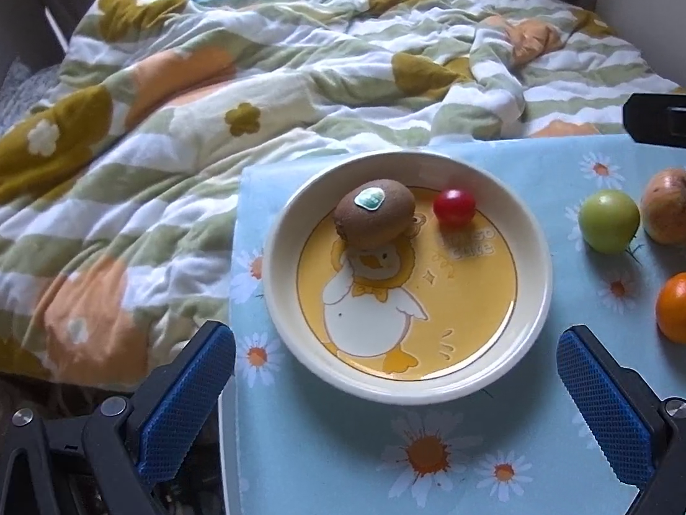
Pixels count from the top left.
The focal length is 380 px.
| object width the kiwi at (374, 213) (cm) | 6.2 |
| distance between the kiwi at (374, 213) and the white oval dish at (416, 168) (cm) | 7.1 |
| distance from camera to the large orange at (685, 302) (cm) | 22.5 |
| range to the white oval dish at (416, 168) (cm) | 31.8 |
